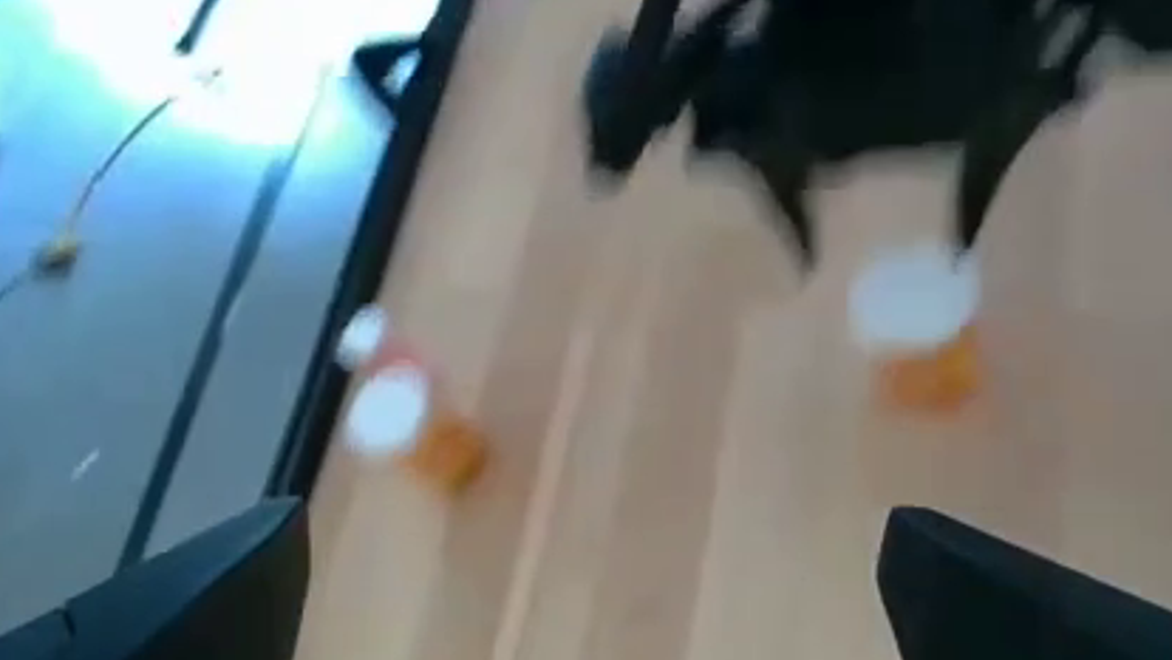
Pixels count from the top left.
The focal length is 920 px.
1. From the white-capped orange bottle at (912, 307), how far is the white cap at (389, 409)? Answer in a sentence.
Taking depth into account, the white-capped orange bottle at (912, 307) and the white cap at (389, 409) are 23.9 centimetres apart.
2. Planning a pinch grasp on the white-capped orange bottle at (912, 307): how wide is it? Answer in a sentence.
The physical width of the white-capped orange bottle at (912, 307) comes out to 4.3 centimetres.
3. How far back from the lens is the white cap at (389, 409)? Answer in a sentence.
The depth of the white cap at (389, 409) is 44.7 centimetres.
